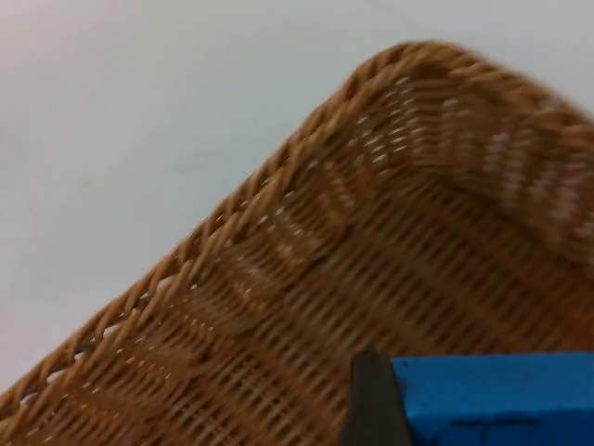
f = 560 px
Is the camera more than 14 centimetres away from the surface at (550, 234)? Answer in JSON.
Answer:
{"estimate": true}
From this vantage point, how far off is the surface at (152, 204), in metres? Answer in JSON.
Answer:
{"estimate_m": 0.289}
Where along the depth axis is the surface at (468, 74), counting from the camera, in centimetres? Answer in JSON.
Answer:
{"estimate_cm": 22.3}
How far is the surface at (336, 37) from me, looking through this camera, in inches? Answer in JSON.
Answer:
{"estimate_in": 12.7}
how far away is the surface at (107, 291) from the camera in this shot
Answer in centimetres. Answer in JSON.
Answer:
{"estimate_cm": 27.3}
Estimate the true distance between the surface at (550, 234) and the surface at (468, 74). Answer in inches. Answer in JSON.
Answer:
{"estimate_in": 3.3}
